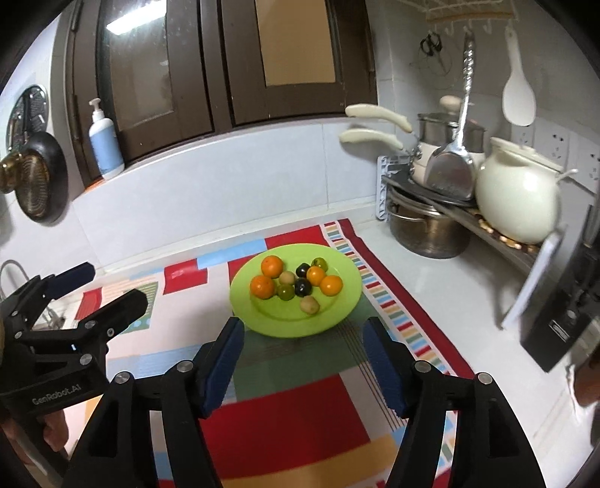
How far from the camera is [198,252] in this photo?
47.1cm

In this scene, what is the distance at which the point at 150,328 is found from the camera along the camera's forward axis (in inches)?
13.36

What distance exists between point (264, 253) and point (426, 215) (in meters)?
0.320

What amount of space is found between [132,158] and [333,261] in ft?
1.626

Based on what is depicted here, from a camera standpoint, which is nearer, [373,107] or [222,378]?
[222,378]

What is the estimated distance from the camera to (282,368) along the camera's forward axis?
0.277 m

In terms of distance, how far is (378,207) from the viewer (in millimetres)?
525

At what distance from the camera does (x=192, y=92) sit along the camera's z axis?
0.350m

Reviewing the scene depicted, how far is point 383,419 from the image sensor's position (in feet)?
0.669

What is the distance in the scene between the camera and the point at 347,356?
282 mm

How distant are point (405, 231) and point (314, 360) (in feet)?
1.011

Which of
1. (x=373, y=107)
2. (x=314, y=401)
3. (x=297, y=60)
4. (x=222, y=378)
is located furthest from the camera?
(x=297, y=60)

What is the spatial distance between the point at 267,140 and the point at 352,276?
0.301 m

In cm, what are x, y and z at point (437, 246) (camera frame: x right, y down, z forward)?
(26.3, -2.3, 40.0)

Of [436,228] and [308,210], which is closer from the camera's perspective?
[436,228]

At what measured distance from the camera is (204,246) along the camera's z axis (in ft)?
1.543

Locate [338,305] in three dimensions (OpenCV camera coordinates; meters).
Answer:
(0.053, 0.071, 0.337)

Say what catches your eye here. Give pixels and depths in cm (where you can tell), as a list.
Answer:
- metal rack [467, 220]: 29.1 cm
- green plate [243, 302]: 36.0 cm
- patchwork mat [285, 420]: 21.8 cm
- white ceramic pot [517, 199]
